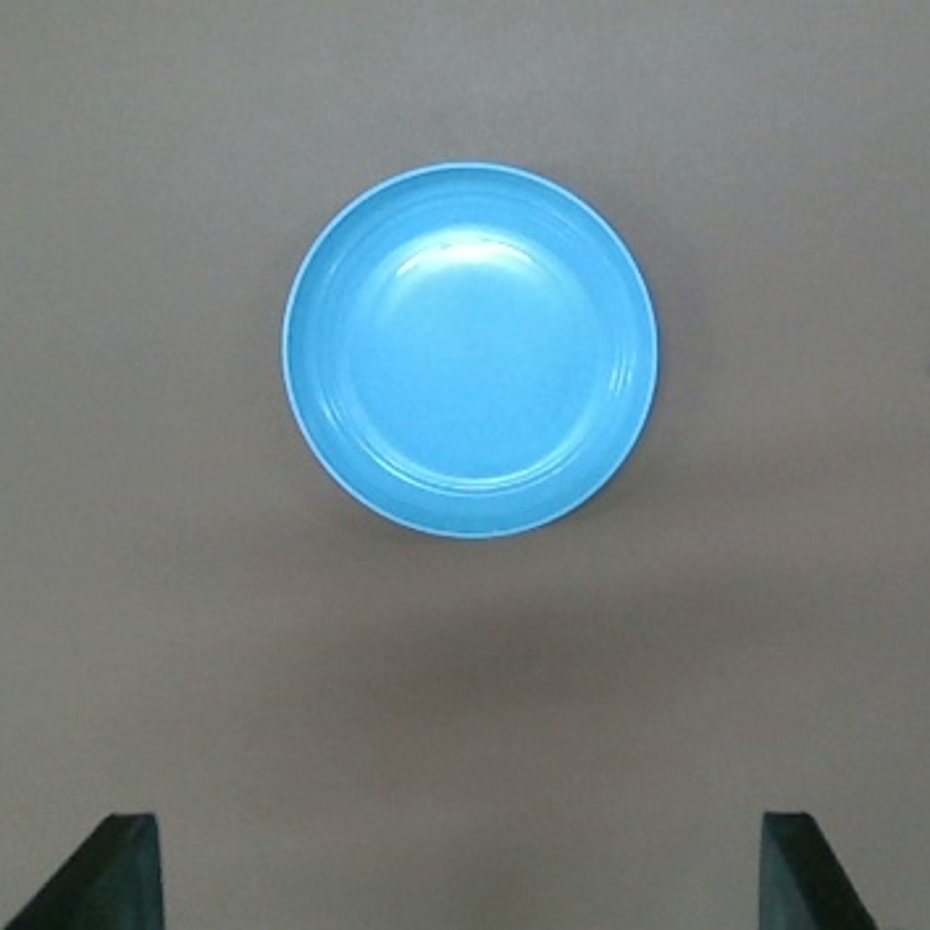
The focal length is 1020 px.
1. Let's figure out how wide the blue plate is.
19.7 cm
